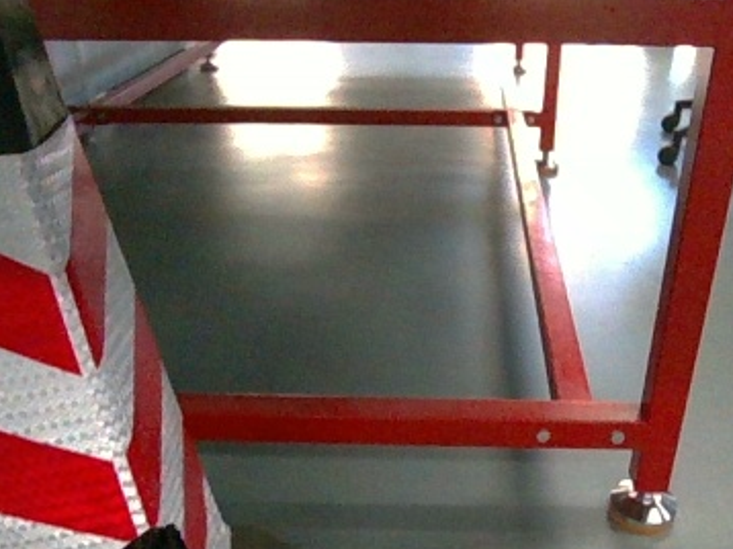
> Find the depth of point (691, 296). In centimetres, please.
~78.7 centimetres
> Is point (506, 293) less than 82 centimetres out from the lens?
no
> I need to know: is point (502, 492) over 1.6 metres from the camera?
no
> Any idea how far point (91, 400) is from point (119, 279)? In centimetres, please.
~10.8 centimetres
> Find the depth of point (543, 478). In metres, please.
~1.010 metres
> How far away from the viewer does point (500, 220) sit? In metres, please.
~1.884 metres
